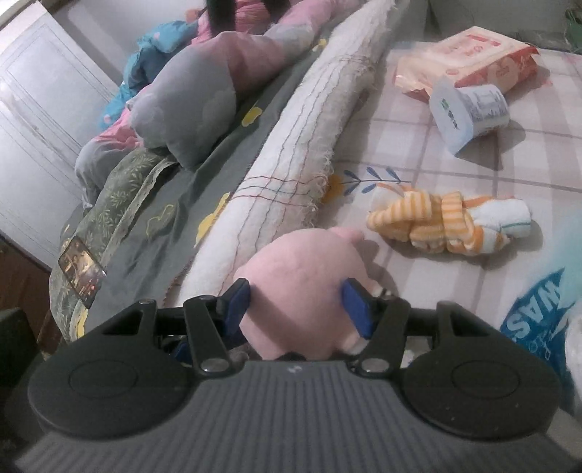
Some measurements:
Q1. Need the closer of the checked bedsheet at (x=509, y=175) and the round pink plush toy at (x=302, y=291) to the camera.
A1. the round pink plush toy

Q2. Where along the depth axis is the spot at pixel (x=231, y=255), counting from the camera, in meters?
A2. ~0.214 meters

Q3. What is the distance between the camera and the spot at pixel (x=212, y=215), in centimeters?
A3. ~29.2 centimeters

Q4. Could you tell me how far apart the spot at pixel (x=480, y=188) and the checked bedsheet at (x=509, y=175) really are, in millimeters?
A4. ~34 millimeters

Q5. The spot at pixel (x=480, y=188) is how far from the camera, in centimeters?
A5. ~19.4 centimeters

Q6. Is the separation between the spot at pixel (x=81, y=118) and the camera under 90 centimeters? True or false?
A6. false

